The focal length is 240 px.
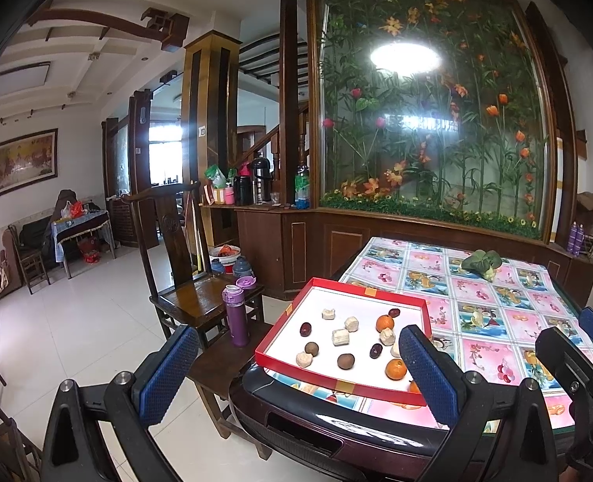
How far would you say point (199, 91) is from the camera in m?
1.839

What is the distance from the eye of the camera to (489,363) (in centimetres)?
27.8

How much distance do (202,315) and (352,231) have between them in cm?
115.1

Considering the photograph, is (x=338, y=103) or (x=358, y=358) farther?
(x=338, y=103)

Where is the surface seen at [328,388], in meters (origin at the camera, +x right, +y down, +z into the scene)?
(0.044, 0.201, 0.284)

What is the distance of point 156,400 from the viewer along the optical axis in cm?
6.1

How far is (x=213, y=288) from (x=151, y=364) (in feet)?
3.645

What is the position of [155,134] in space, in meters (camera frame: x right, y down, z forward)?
(-2.806, -2.179, 3.891)

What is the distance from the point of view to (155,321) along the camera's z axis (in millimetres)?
1536

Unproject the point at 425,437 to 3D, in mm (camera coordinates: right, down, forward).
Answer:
(156, 233, 184)

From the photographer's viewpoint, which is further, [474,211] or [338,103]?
[338,103]

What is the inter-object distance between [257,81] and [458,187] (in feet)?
13.982

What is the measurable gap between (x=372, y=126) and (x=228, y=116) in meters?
1.417

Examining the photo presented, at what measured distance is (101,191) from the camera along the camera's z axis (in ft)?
11.542

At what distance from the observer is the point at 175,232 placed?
1.089 metres

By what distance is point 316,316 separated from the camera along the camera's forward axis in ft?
1.445

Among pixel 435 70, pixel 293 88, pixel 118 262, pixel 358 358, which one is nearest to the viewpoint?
pixel 358 358

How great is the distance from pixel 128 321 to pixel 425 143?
100.19 inches

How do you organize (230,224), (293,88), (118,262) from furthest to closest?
(118,262) → (230,224) → (293,88)

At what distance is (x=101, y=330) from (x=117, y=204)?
113.78 inches

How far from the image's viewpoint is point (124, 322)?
1478 mm

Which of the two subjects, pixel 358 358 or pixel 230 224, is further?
pixel 230 224

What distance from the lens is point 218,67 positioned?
1820 mm
